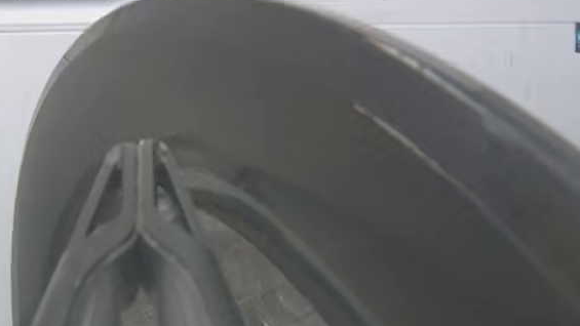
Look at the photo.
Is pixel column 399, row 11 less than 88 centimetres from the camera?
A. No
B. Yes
B
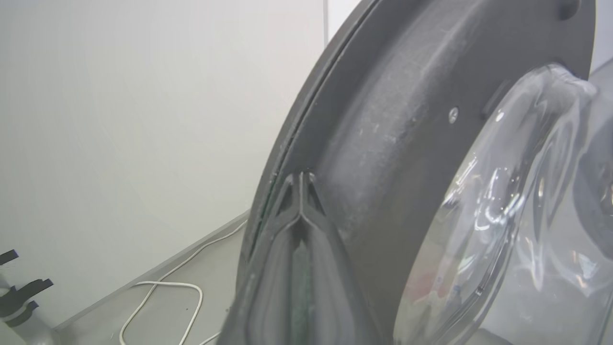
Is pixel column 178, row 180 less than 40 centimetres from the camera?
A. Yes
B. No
B
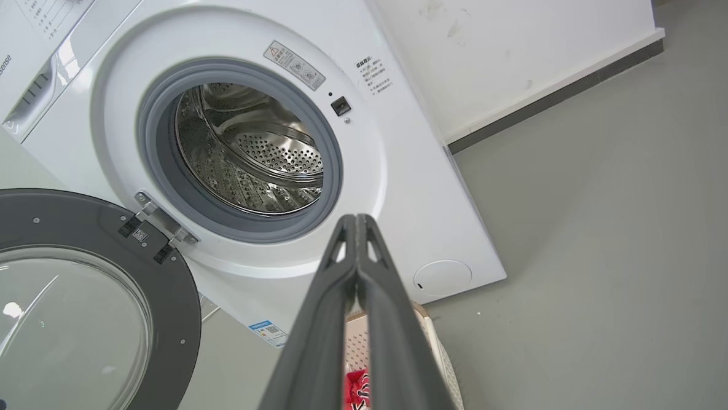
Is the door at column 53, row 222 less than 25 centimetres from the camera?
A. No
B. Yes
A
